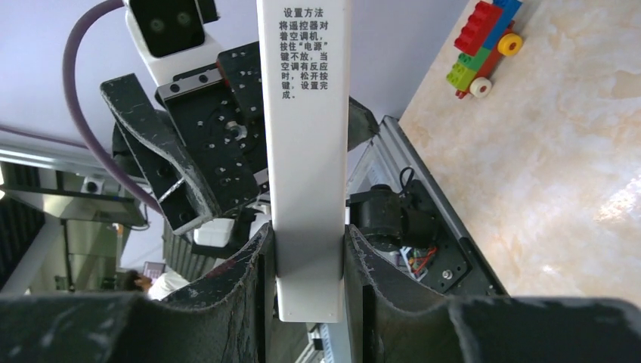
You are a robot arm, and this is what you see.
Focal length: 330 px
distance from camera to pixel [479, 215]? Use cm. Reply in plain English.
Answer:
The distance from the camera to pixel [479, 215] is 45.9 centimeters.
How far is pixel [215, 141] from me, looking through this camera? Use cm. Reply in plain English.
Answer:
From the lens, pixel [215, 141] is about 21.8 centimeters away.
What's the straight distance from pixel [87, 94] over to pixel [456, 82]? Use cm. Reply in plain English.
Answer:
Pixel [456, 82] lies at a distance from pixel [87, 94] of about 66.5 centimeters.
